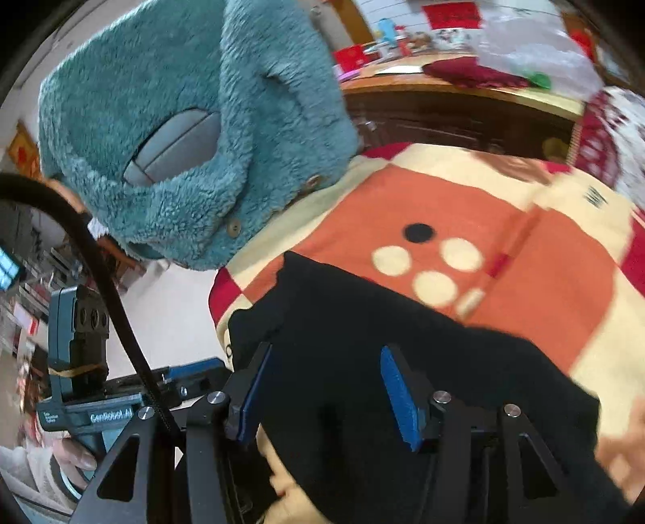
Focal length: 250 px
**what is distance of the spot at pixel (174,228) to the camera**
about 259 mm

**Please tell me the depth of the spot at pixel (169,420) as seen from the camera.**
about 63 mm

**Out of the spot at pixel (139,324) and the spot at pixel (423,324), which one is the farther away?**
the spot at pixel (139,324)

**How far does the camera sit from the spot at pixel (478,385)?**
about 105 mm

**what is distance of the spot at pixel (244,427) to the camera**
about 68 mm

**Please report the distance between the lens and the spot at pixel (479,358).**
about 110 mm

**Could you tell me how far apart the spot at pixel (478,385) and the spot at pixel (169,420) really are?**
about 140 mm

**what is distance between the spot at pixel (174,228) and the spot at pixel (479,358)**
about 325 mm

